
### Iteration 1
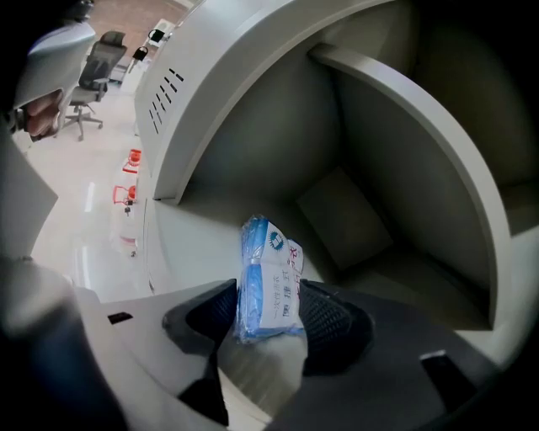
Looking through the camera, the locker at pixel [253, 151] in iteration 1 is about 15.1 centimeters away.

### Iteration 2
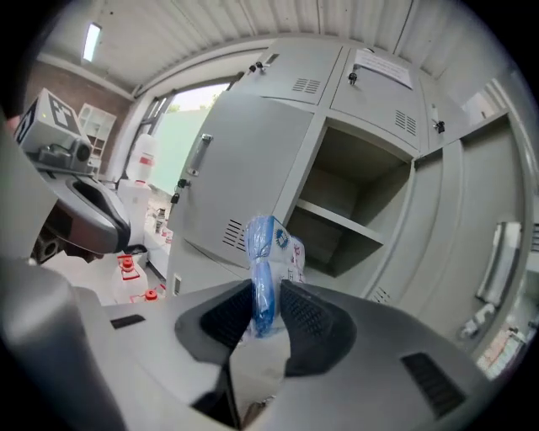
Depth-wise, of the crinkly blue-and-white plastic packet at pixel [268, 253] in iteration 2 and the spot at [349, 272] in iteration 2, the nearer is the crinkly blue-and-white plastic packet at pixel [268, 253] in iteration 2.
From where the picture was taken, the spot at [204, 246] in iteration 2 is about 29.4 centimeters away.
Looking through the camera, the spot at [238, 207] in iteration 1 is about 18.7 centimeters away.
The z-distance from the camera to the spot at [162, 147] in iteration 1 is 7.5 centimeters.
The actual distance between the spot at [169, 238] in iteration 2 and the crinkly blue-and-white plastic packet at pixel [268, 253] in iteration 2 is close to 134.6 centimeters.
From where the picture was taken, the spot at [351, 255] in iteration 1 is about 34.6 centimeters away.
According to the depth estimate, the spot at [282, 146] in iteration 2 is 26.2 centimeters from the camera.
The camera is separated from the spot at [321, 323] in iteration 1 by 6.2 centimeters.
